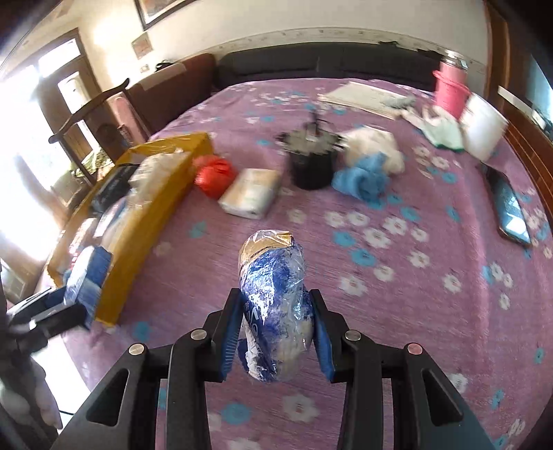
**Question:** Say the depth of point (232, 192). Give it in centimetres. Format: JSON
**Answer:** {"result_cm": 23.6}

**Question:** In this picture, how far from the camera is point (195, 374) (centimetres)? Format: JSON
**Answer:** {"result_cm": 5.6}

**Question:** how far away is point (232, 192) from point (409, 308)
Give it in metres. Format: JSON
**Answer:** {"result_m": 0.216}

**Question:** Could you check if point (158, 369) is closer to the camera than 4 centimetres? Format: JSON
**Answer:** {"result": false}

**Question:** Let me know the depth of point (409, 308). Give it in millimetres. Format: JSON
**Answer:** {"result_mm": 145}

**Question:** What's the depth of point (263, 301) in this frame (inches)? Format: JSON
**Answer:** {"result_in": 3.8}

